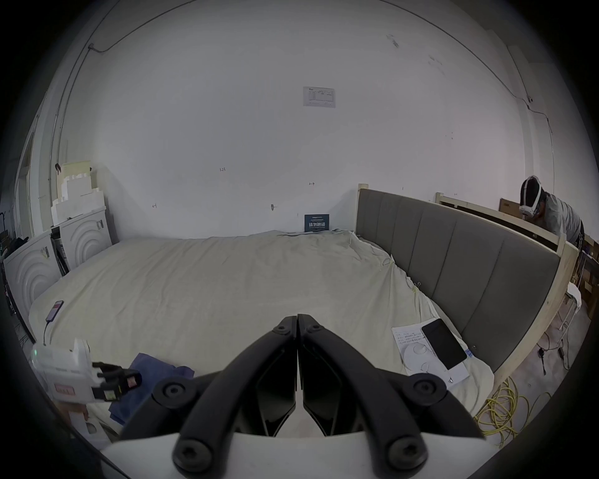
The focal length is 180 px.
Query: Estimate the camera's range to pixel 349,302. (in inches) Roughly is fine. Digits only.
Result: 20
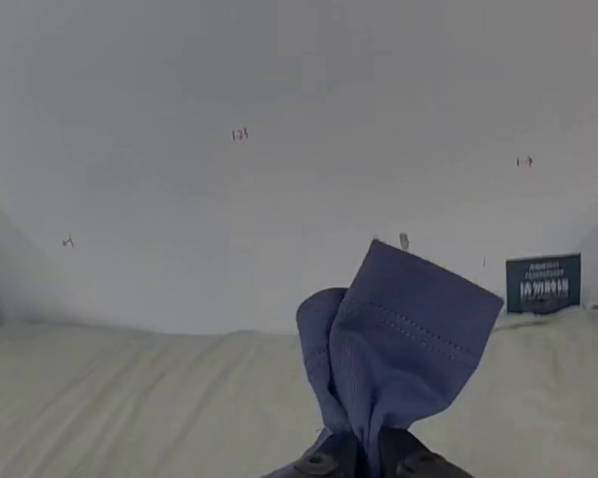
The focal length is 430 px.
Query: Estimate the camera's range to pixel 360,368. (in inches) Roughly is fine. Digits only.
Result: 5
